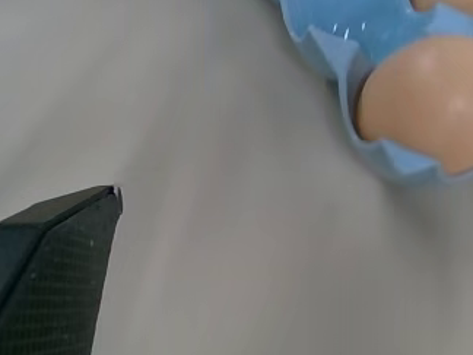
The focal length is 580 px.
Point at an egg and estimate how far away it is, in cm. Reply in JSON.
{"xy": [441, 98], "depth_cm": 16.3}
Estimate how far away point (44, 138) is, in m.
0.184
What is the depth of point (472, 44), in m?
0.166
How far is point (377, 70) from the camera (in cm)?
17.6
